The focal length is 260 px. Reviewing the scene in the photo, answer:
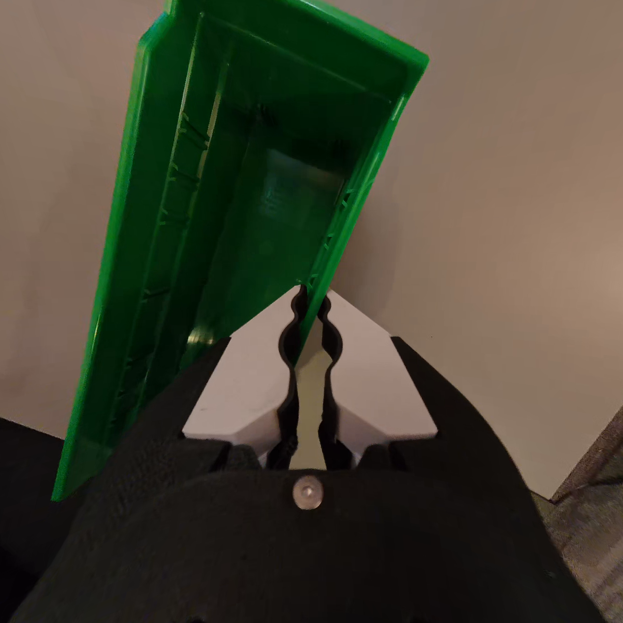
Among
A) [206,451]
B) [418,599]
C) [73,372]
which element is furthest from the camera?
[73,372]

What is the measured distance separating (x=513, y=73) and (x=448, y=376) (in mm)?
244

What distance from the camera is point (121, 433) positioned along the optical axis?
0.178 metres

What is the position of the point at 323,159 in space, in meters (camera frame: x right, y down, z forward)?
(0.009, -0.112, 0.192)

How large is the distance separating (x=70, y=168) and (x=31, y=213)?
53 mm

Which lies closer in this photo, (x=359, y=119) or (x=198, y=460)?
(x=198, y=460)

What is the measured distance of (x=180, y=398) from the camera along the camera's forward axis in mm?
72

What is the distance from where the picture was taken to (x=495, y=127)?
201 mm

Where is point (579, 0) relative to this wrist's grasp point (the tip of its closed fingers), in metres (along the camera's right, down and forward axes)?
(0.187, -0.203, 0.030)

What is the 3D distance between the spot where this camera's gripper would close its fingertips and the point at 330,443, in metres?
0.180

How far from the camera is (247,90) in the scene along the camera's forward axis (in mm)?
155

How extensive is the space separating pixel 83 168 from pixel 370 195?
0.236 metres

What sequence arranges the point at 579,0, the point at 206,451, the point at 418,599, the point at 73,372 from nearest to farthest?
1. the point at 418,599
2. the point at 206,451
3. the point at 579,0
4. the point at 73,372

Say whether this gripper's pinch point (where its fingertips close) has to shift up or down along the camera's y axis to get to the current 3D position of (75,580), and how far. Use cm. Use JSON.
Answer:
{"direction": "down", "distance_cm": 5.7}

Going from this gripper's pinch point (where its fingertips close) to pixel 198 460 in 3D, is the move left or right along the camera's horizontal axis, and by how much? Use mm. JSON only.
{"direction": "left", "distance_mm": 26}

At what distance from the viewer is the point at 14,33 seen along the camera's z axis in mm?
194

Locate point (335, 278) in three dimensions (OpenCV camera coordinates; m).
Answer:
(0.021, -0.029, 0.230)

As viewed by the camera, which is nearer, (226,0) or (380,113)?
(226,0)

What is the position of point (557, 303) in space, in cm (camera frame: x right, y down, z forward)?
(21.6, -0.7, 22.9)

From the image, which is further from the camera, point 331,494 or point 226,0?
point 226,0

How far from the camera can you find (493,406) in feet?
0.826

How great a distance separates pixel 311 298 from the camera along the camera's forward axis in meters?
0.128

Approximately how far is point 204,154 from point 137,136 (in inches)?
1.94

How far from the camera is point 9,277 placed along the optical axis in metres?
0.234

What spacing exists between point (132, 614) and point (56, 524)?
43.2 centimetres

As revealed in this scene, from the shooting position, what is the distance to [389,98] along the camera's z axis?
0.405ft

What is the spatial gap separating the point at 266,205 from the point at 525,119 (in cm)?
20.8
